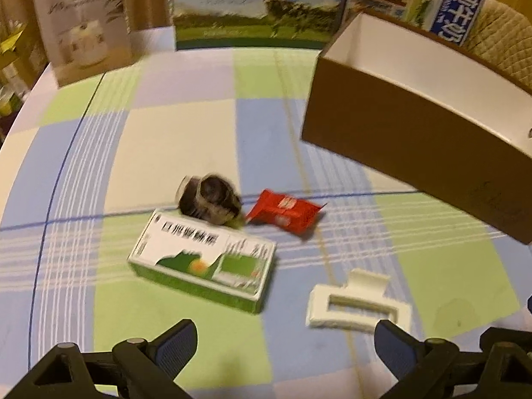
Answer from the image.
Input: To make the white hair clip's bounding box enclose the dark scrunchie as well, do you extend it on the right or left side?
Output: left
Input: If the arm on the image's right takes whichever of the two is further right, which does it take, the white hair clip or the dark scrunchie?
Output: the white hair clip
